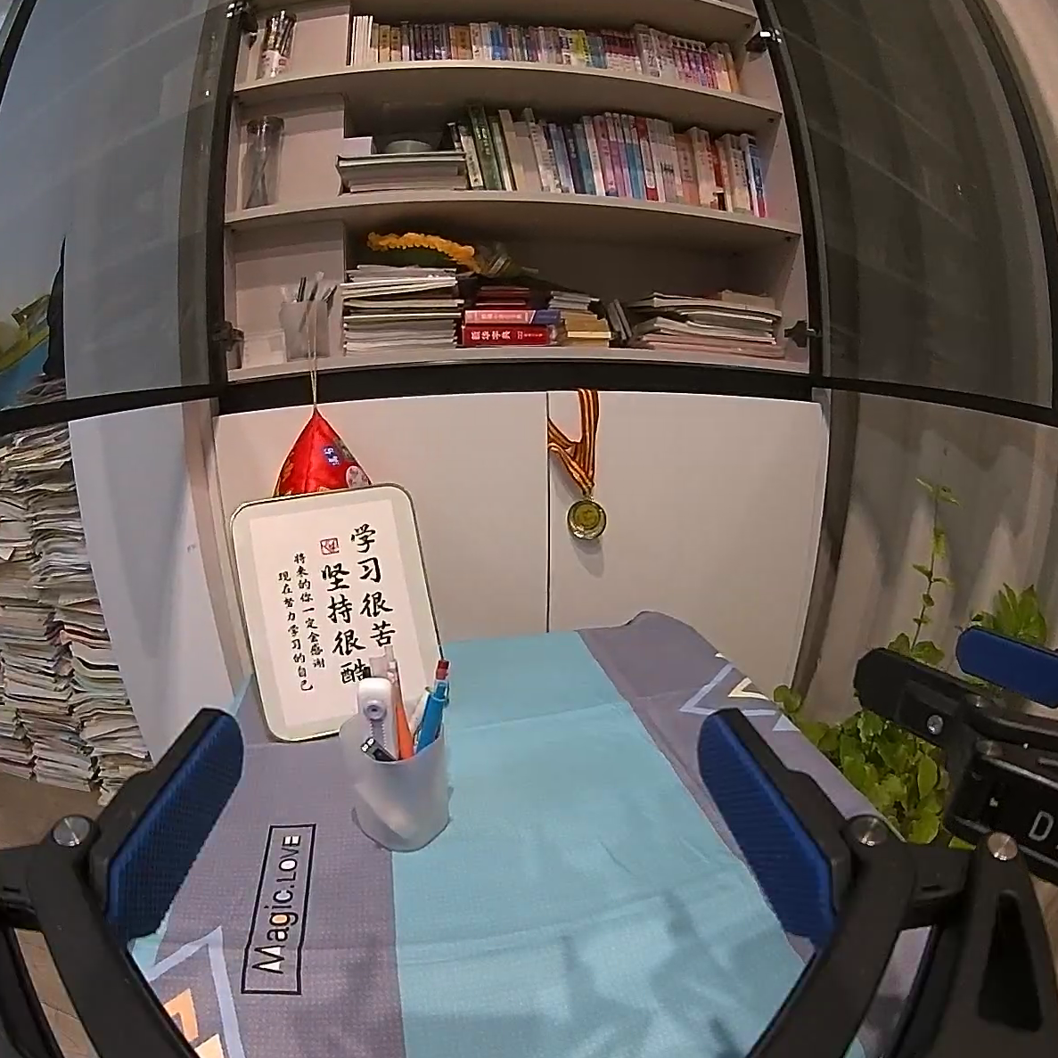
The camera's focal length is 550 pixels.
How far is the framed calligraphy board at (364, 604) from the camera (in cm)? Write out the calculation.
Actual size ≈ 18.8 cm
Opposite edges: (246, 627), (429, 592)
Apparent size = √((429 − 246)² + (627 − 592)²) = 186 px
Distance from the camera = focal length × actual size / apparent size = 550 × 18.8 / 186 = 55.6 cm
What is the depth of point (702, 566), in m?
0.88
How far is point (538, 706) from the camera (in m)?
0.55
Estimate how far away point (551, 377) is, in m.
0.80
